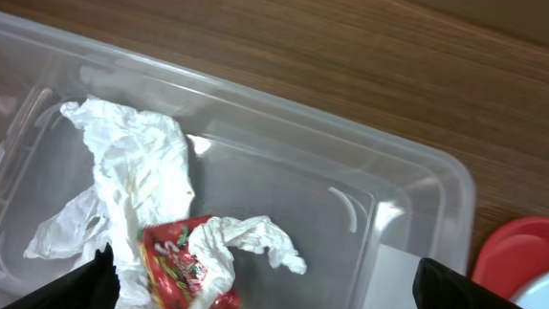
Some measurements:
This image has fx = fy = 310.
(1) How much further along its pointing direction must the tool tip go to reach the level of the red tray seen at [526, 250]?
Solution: 11.2 centimeters
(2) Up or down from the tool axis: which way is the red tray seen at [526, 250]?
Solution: down
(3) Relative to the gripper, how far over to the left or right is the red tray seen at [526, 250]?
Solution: 20.0 centimeters to the right
